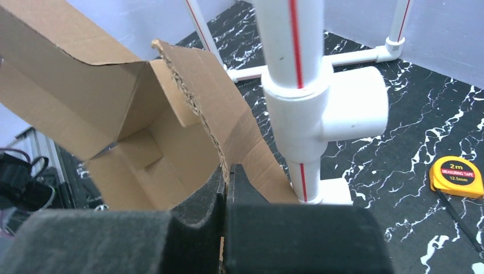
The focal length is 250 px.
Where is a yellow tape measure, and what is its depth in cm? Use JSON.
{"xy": [456, 178], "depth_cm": 35.1}
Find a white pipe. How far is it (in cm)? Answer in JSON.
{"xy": [198, 25], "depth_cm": 48.7}
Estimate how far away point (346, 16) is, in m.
0.576
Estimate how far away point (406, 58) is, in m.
0.518
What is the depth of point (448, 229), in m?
0.336
